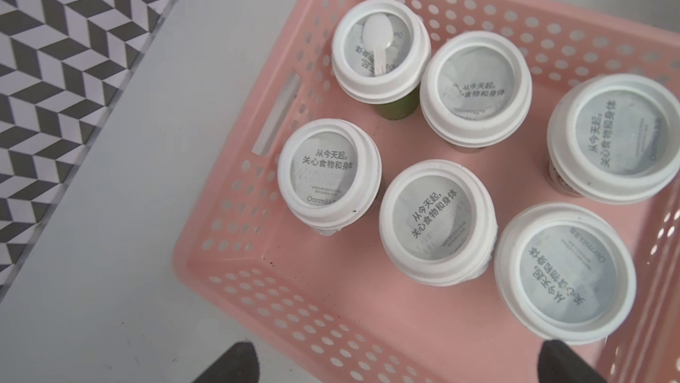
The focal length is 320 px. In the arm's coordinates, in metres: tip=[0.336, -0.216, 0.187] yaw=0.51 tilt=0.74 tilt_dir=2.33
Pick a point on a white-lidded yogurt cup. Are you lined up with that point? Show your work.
White-lidded yogurt cup: pixel (564, 267)
Where the gripper would land if it went straight down: (423, 285)
Gap right in the image ≈ 0.084 m
Gap up in the image ≈ 0.017 m
Image right, in the arm's axes = (cos(yaw), sin(yaw)) = (cos(0.51), sin(0.51)) = (0.873, 0.488)
Image up, in the arm's axes = (-sin(yaw), cos(yaw)) = (-0.488, 0.873)
Move = gap right × image right + gap up × image up = 0.084 × (0.873, 0.488) + 0.017 × (-0.488, 0.873) = (0.065, 0.056) m
Goal = tip + move = (0.336, -0.216) + (0.065, 0.056) = (0.401, -0.160) m
Length of the move = √(0.065² + 0.056²) = 0.086 m
Lined up (within 0.02 m)? 0.086 ≥ 0.02, so no
